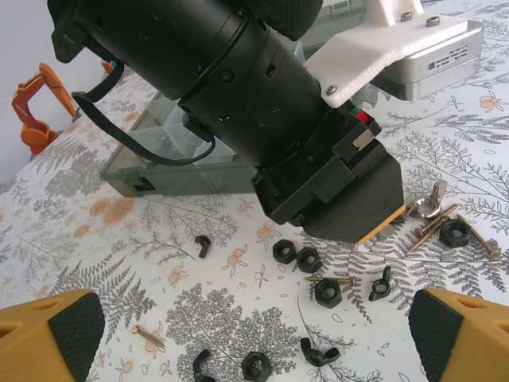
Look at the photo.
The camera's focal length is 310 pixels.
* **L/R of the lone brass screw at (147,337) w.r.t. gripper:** Left
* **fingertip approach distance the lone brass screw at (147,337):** 4 in
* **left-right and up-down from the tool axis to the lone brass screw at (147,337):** Left: 4 in / down: 6 in
